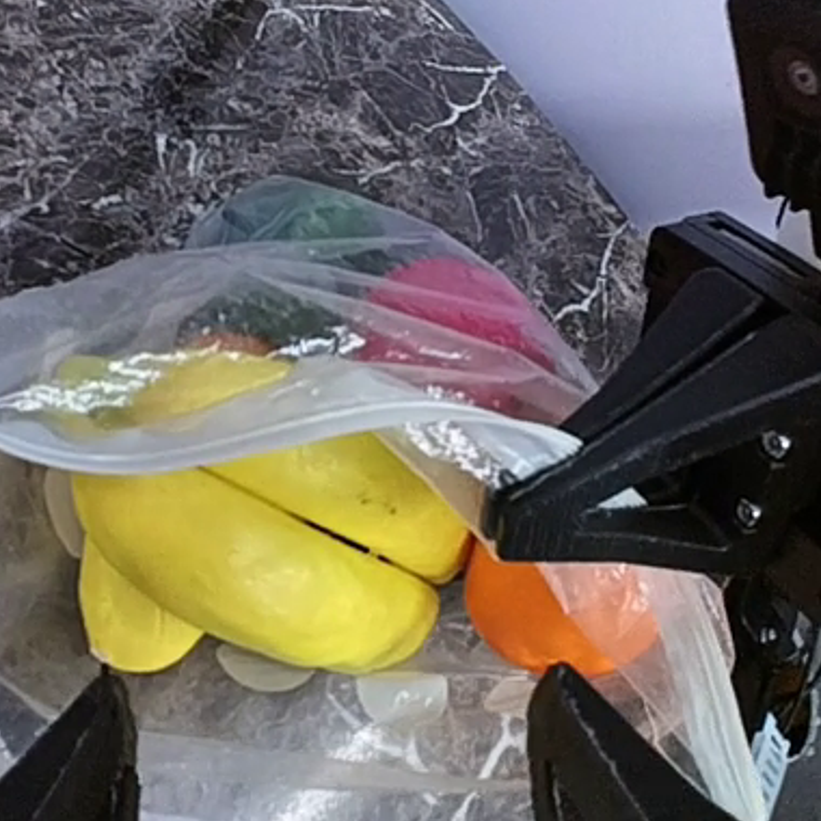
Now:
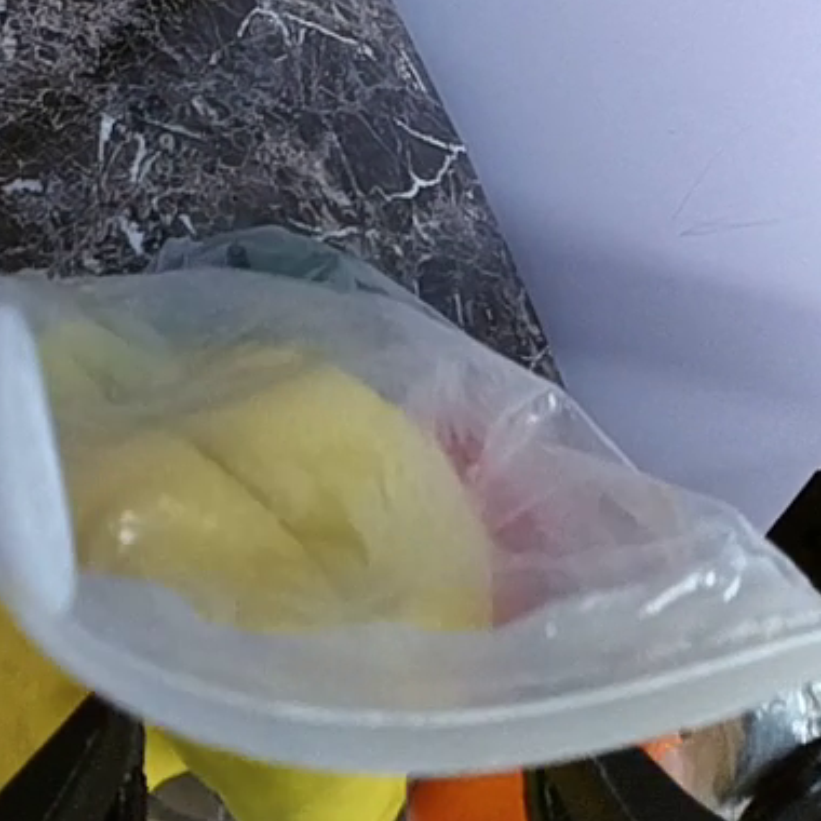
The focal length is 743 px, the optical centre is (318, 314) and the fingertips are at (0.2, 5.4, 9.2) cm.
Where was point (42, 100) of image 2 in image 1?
[106, 138]
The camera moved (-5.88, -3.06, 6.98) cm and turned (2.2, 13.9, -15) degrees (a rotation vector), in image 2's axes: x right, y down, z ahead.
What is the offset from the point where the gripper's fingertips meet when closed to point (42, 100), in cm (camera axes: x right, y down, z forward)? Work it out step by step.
In image 1: (106, 138)
Lens distortion: too large to triangulate
Depth by eye: about 24.4 cm
Right of the camera: about -9.8 cm
Down from the camera: about -7.6 cm
Offset = (right, down, depth) - fingertips = (-9.8, -7.6, 24.4) - (0.2, 5.4, 9.2) = (-10.0, -13.0, 15.2) cm
Between the fingers? no
